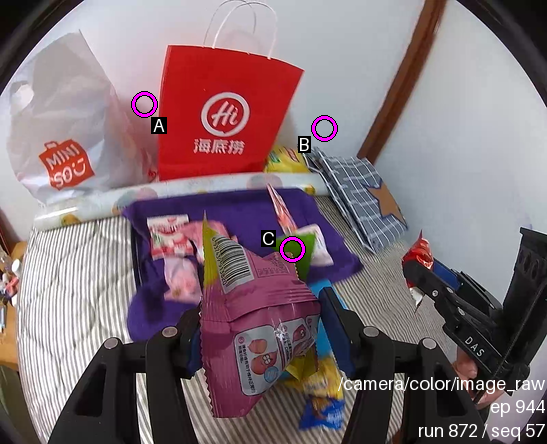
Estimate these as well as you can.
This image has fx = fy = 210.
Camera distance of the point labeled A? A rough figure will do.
12 inches
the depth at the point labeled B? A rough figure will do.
22 inches
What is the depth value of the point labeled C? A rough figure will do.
12 inches
